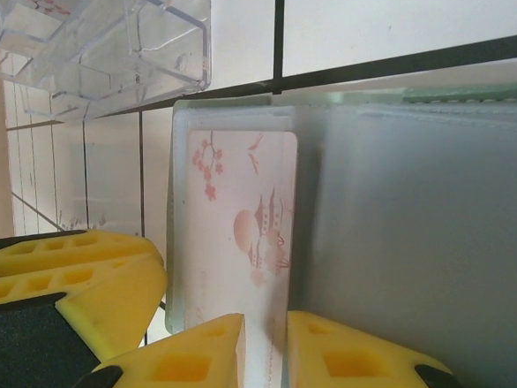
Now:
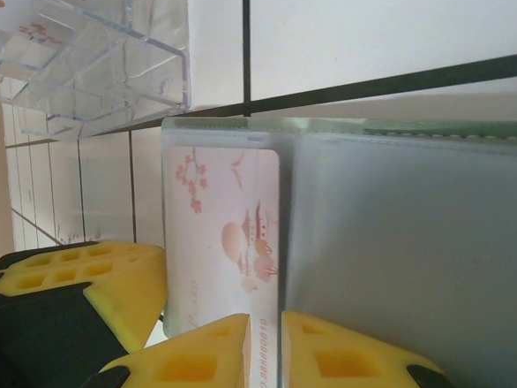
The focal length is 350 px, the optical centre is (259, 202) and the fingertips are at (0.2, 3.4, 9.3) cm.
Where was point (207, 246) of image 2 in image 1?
[219, 235]
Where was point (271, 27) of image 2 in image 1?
out of view
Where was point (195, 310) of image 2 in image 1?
[203, 303]
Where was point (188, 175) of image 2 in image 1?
[204, 160]
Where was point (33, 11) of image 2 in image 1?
out of view
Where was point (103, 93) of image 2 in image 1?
[112, 70]
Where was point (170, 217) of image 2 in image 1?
[184, 205]
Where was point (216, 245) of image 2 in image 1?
[228, 234]
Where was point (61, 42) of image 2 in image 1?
[69, 13]
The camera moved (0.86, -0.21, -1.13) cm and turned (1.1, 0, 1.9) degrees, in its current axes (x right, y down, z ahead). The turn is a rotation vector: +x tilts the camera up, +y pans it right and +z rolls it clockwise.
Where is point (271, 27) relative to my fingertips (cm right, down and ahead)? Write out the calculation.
In image 1: out of view, so can't triangulate
Depth ≈ 10.6 cm
Right of the camera = (x - centre x) × depth / focal length = (271 - 259) × 10.6 / 350 = 0.4 cm
Down from the camera = (y - centre y) × depth / focal length = (27 - 202) × 10.6 / 350 = -5.3 cm
From the fingertips = (right, down, depth) - fingertips = (0.4, -5.3, 10.6) - (0.2, 3.4, 9.3) = (0.2, -8.7, 1.3) cm
Between the fingers? no
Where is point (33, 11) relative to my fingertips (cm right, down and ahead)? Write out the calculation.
In image 1: out of view, so can't triangulate
Depth ≈ 15.4 cm
Right of the camera ≈ -10.1 cm
Down from the camera ≈ -8.5 cm
From the fingertips = (right, down, depth) - fingertips = (-10.1, -8.5, 15.4) - (0.2, 3.4, 9.3) = (-10.3, -11.9, 6.1) cm
Between the fingers? no
